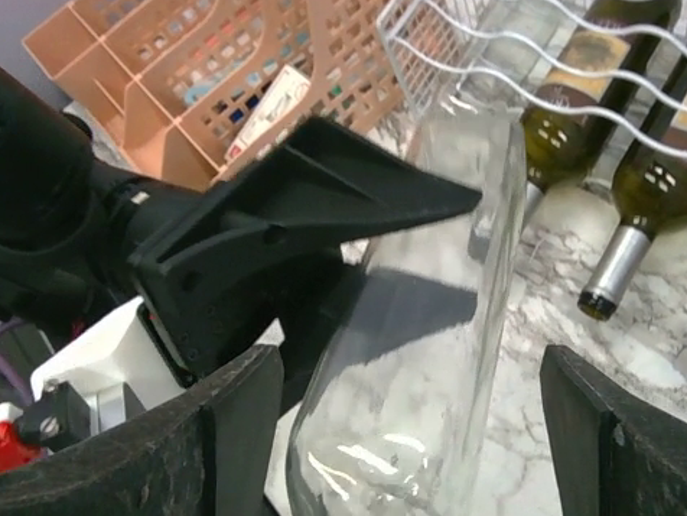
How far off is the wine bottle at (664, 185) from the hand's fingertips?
0.363 meters from the fingertips.

